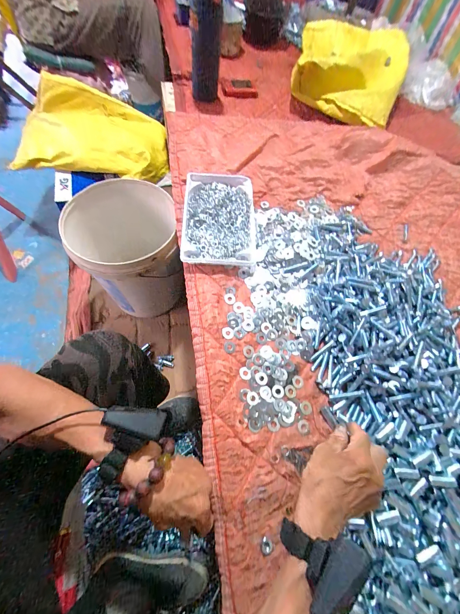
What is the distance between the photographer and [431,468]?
36.4 cm

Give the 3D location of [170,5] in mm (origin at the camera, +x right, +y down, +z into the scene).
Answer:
(-152, -771, 649)

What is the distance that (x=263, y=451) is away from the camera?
0.40m

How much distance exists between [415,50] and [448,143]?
326 mm

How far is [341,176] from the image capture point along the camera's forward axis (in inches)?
25.56

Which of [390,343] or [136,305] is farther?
[136,305]

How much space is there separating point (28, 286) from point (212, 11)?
3.290 ft

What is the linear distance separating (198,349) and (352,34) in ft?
3.74

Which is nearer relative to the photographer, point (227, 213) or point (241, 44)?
point (227, 213)

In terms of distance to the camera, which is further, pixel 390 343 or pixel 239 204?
pixel 239 204

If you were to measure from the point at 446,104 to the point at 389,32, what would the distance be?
311 mm

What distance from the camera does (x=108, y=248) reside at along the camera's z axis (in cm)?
84.9

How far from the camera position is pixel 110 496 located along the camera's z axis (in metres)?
0.66

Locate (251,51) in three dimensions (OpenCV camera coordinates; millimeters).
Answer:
(61, -732, 727)

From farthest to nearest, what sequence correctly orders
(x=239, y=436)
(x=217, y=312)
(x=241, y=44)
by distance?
(x=241, y=44), (x=217, y=312), (x=239, y=436)

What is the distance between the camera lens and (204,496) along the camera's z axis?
32.2 cm

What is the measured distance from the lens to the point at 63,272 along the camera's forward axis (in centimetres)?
93.7

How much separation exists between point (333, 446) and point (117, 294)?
0.67m

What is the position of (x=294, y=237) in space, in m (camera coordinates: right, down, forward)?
(0.137, -0.147, 0.538)

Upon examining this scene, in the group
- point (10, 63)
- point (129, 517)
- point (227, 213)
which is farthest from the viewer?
point (10, 63)

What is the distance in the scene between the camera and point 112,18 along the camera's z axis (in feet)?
2.42

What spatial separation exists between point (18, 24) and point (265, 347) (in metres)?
1.25

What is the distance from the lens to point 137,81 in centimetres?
106.3
